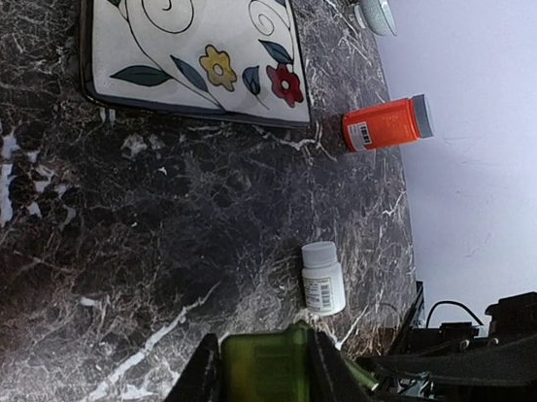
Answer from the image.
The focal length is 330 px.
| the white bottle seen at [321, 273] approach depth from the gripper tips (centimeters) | 13.9 |
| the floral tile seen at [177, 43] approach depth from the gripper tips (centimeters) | 14.0 |
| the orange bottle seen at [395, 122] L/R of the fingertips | right |
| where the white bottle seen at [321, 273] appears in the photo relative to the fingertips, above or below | above |
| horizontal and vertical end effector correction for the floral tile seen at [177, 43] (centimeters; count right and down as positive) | (-5.3, -8.1) |
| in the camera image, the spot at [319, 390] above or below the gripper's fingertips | below |
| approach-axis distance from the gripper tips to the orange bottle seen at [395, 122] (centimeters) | 28.6 |
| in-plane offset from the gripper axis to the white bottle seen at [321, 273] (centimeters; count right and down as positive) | (4.8, 9.3) |
